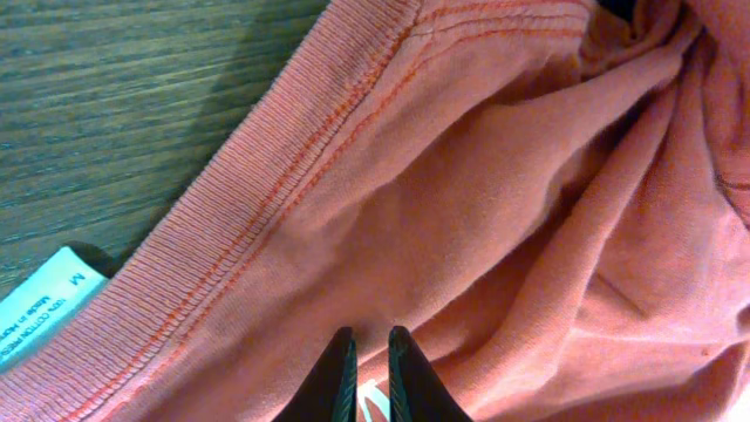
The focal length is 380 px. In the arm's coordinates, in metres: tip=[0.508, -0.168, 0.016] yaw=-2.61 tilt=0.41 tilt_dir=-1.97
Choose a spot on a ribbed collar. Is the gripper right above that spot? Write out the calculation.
Ribbed collar: at (234, 246)
Where the gripper would land: (362, 330)
Gap right in the picture ≈ -0.031 m
Gap up in the picture ≈ 0.024 m
Picture right, in the arm's axes = (cos(yaw), sin(yaw)) = (cos(-2.61), sin(-2.61)) = (-0.862, -0.507)
Picture up, in the arm's axes = (-sin(yaw), cos(yaw)) = (0.507, -0.862)
Move = gap right × picture right + gap up × picture up = -0.031 × (-0.862, -0.507) + 0.024 × (0.507, -0.862) = (0.039, -0.005) m
Goal = tip + move = (0.508, -0.168) + (0.039, -0.005) = (0.547, -0.173) m
Distance to move = √(0.039² + (-0.005)²) = 0.039 m
Lined up (within 0.02 m)? 0.039 ≥ 0.02, so no
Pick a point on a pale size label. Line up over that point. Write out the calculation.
Pale size label: at (41, 299)
Where the gripper would land: (362, 330)
Gap right in the picture ≈ -0.074 m
Gap up in the picture ≈ 0.014 m
Picture right, in the arm's axes = (cos(yaw), sin(yaw)) = (cos(-2.61), sin(-2.61)) = (-0.862, -0.507)
Picture up, in the arm's axes = (-sin(yaw), cos(yaw)) = (0.507, -0.862)
Move = gap right × picture right + gap up × picture up = -0.074 × (-0.862, -0.507) + 0.014 × (0.507, -0.862) = (0.071, 0.025) m
Goal = tip + move = (0.508, -0.168) + (0.071, 0.025) = (0.579, -0.143) m
Distance to move = √(0.071² + 0.025²) = 0.075 m
Already lined up (within 0.02 m)? 0.075 ≥ 0.02, so no
